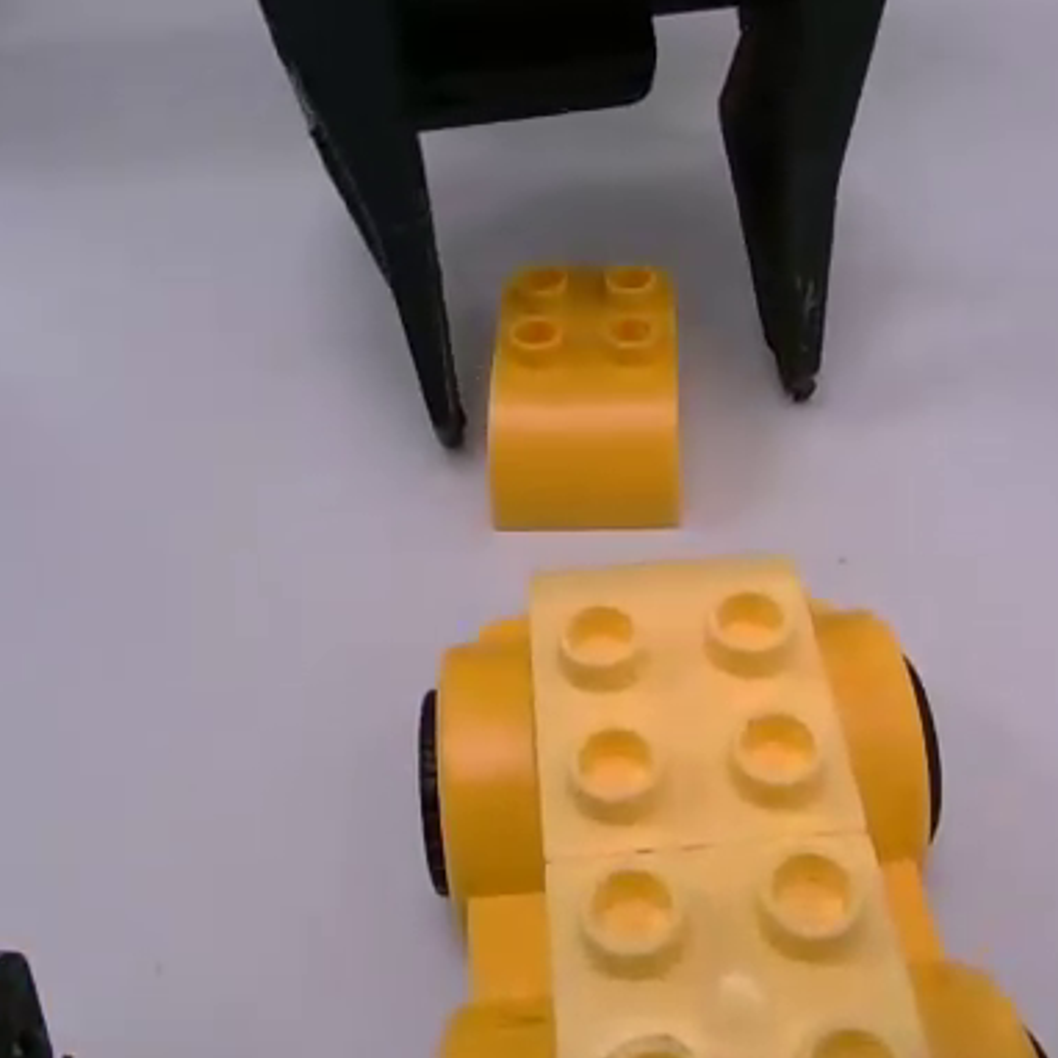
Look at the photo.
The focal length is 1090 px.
The z-distance from the camera to the yellow block at pixel (583, 391) is 0.180 m.
Relative to the camera, the yellow assembly at pixel (718, 1053) sits at a depth of 0.092 m.
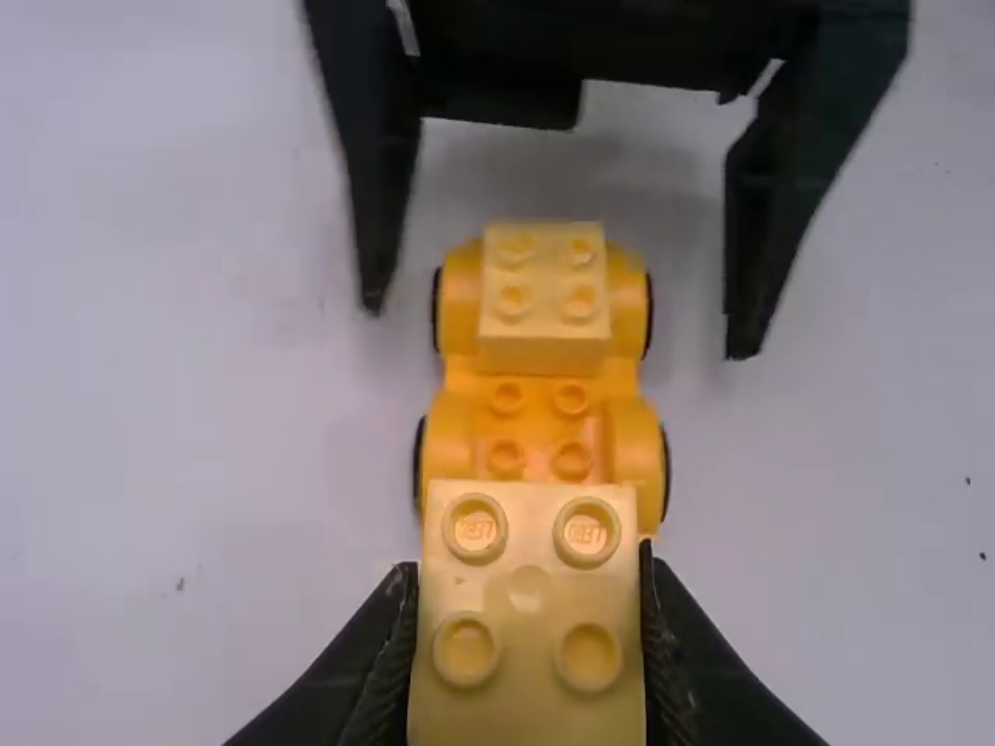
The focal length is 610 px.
The z-distance from the camera to the pale yellow block at pixel (544, 306) is 0.146 m.
Relative to the camera, the studded yellow block at pixel (530, 651) sits at a depth of 0.083 m.
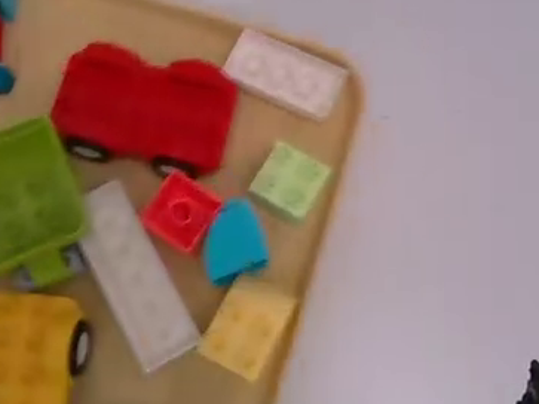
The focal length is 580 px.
The z-distance from the camera to the yellow block at pixel (245, 333) is 0.281 m.
Relative to the camera, the pale green block at pixel (291, 178) sits at a depth of 0.303 m.
